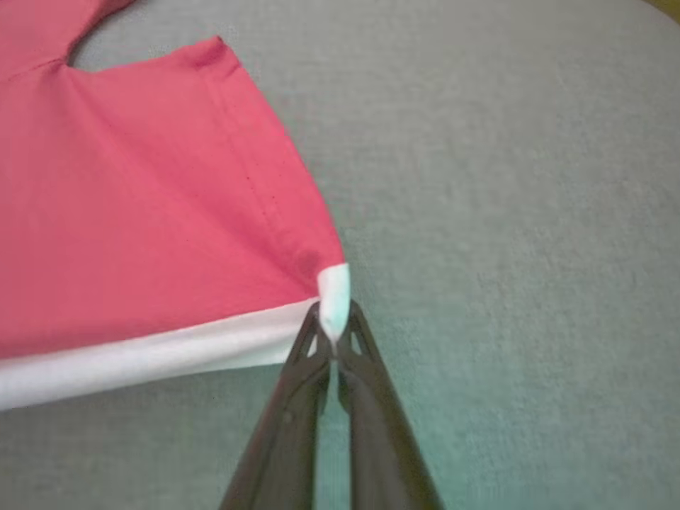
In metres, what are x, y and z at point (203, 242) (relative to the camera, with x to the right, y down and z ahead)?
(-0.057, -0.005, 0.145)

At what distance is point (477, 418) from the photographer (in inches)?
5.31

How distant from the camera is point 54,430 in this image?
0.121 metres

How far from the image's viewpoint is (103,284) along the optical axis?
13.5cm

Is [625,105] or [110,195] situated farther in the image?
[625,105]

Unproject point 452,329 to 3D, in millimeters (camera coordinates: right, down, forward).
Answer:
(48, 31, 147)

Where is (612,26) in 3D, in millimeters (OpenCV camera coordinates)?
(189, -158, 249)

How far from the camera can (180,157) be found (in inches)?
6.10

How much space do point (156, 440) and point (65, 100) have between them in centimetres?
17.0

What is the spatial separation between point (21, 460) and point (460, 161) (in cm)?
22.6

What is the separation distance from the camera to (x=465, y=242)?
0.531ft

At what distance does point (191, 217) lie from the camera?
15.0 centimetres

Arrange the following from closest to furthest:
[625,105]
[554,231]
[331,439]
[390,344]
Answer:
[331,439] → [390,344] → [554,231] → [625,105]

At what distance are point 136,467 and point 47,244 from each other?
3.85 inches

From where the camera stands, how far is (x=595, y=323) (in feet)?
0.502

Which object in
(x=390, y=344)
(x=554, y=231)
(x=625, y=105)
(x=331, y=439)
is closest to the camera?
(x=331, y=439)

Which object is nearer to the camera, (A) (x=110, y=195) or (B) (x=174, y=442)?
(B) (x=174, y=442)

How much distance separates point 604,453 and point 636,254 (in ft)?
0.309

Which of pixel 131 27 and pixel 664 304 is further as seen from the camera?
pixel 131 27

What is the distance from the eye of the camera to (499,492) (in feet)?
0.415

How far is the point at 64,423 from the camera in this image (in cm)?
12.2

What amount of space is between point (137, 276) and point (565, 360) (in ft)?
0.596

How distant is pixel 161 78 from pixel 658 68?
11.98 inches
